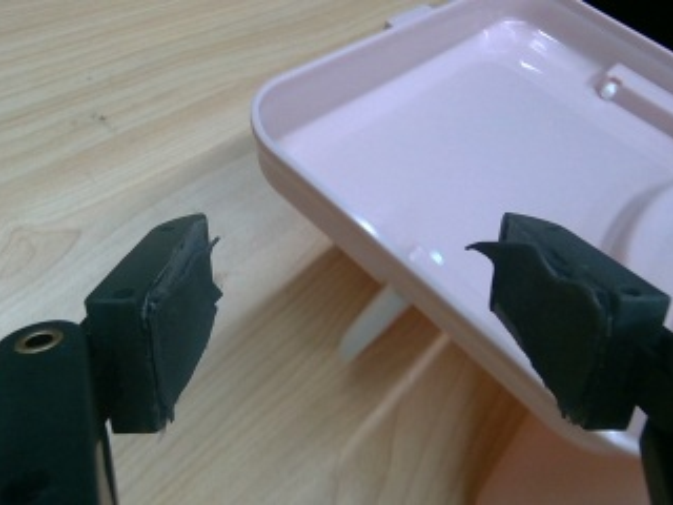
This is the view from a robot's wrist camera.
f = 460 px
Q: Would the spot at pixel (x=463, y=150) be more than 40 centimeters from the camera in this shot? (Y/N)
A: N
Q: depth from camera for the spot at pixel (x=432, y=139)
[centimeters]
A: around 21.4 centimeters
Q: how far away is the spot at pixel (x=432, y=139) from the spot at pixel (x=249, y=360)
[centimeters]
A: around 13.3 centimeters
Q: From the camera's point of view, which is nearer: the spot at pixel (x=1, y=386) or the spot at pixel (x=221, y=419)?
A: the spot at pixel (x=1, y=386)
